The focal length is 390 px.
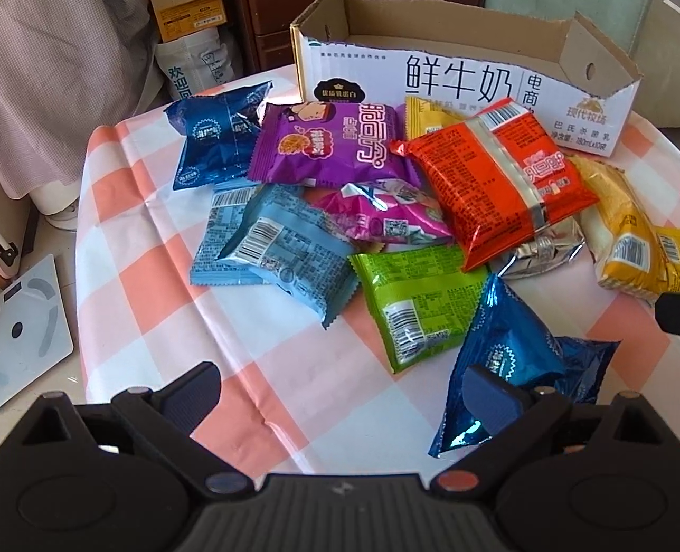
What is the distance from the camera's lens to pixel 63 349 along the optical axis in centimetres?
54.1

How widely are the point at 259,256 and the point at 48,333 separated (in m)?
0.600

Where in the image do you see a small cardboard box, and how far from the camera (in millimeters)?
(183, 5), 539 millimeters

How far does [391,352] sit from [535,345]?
0.240 ft

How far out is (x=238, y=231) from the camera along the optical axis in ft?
0.718

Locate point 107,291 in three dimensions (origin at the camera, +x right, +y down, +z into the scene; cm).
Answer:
(-16.1, 1.1, 24.0)

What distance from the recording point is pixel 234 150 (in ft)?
0.845

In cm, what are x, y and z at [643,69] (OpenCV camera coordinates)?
(49.0, -33.3, 42.5)

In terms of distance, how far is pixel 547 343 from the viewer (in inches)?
6.13

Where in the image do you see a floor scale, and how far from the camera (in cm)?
(20,326), 56.4 cm

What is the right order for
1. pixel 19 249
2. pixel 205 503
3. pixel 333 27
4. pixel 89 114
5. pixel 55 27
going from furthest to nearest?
pixel 19 249 > pixel 89 114 > pixel 55 27 > pixel 333 27 > pixel 205 503

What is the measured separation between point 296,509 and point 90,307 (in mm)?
250

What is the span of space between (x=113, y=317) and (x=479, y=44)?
0.468 m

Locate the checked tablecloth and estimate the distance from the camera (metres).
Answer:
(147, 216), 0.270 metres

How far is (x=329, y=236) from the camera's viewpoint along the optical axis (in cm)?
22.7

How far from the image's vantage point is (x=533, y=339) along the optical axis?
15.9 cm

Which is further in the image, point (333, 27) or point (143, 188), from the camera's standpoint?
point (333, 27)

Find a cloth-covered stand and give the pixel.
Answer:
[30, 26]

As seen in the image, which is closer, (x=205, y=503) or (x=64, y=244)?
(x=205, y=503)

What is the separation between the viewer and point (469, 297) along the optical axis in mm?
209

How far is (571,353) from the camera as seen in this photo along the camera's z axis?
162 millimetres
